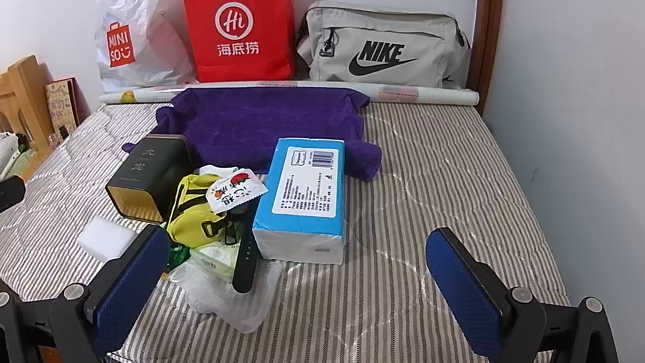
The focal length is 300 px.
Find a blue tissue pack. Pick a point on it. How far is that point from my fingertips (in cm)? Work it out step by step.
Where the fingertips would meet: at (300, 224), depth ≈ 12.9 cm
Blue tissue pack: at (298, 222), depth ≈ 28.6 cm
Forward = object depth - fingertip depth = 28.6 - 12.9 = 15.7 cm
Right of the fingertips ≈ -0.1 cm
Down from the fingertips ≈ 4.2 cm
Straight-line distance = sqrt(forward^2 + right^2 + down^2) = sqrt(15.7^2 + (-0.1)^2 + 4.2^2) = 16.3 cm
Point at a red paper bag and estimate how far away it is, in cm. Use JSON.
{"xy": [238, 9], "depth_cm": 59.0}
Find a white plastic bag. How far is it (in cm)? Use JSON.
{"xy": [140, 51], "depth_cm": 58.9}
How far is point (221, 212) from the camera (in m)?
0.312
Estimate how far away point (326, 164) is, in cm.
35.6
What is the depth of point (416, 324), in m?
0.241
